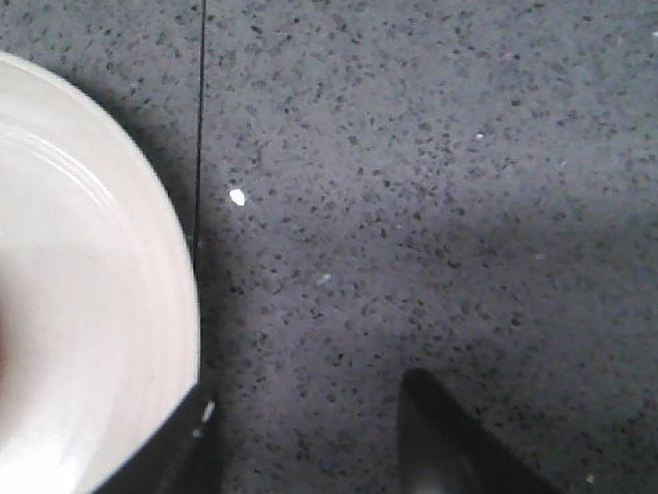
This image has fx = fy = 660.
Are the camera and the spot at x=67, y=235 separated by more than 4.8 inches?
yes

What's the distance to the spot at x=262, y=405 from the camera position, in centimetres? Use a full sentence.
The spot at x=262, y=405 lies at roughly 20.3 centimetres from the camera.

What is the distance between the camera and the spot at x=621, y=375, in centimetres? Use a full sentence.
The camera sees the spot at x=621, y=375 at a depth of 20.4 centimetres.

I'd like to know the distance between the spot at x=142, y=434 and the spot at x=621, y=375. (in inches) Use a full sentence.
The spot at x=142, y=434 and the spot at x=621, y=375 are 5.7 inches apart.

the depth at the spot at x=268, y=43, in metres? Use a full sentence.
The spot at x=268, y=43 appears at a camera distance of 0.235 metres.

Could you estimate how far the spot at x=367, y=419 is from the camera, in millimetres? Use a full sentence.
In this image, the depth of the spot at x=367, y=419 is roughly 202 millimetres.

